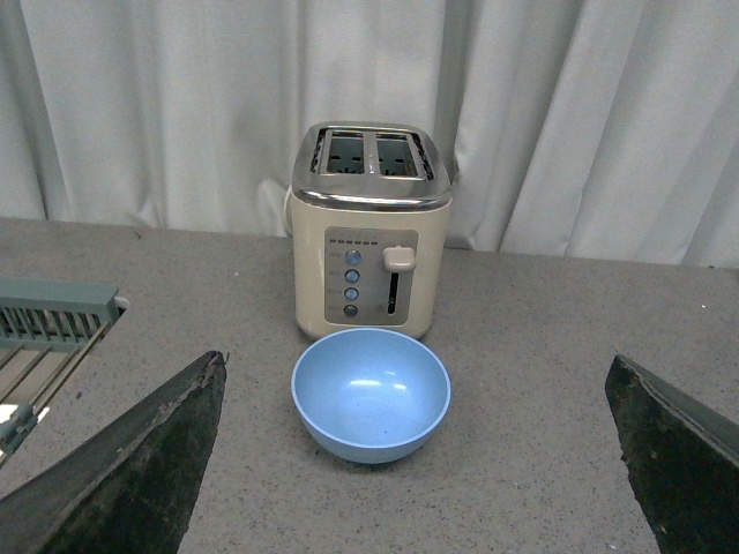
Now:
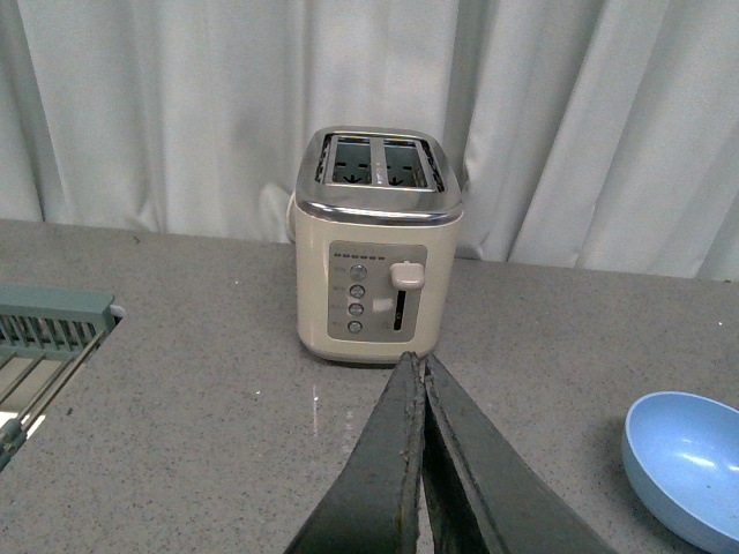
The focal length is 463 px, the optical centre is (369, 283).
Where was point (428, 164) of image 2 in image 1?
[419, 155]
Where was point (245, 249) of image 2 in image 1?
[243, 243]
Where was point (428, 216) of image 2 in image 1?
[419, 202]
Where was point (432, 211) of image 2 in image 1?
[422, 198]
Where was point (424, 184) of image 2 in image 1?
[414, 173]
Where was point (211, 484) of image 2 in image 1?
[216, 459]
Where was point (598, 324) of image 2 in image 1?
[586, 309]
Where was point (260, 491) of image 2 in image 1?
[262, 464]
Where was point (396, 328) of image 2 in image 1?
[390, 311]
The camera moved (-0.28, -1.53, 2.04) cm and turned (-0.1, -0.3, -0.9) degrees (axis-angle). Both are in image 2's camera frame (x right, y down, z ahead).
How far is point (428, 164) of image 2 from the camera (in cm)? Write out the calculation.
Same point in image 1: (419, 155)
Lens distortion: small
Corrected for the turn = (419, 155) rotated by (0.1, 0.3, 0.9) degrees = (423, 155)
Parallax in y = 155 - 164 = -9 px, too small to triangulate
Depth by eye: about 47.2 cm
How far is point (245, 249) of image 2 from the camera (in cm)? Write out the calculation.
Same point in image 1: (243, 243)
Lens distortion: small
Corrected for the turn = (243, 243) rotated by (0.1, 0.3, 0.9) degrees = (246, 240)
Parallax in y = 240 - 249 = -9 px, too small to triangulate
Depth by eye: about 67.2 cm
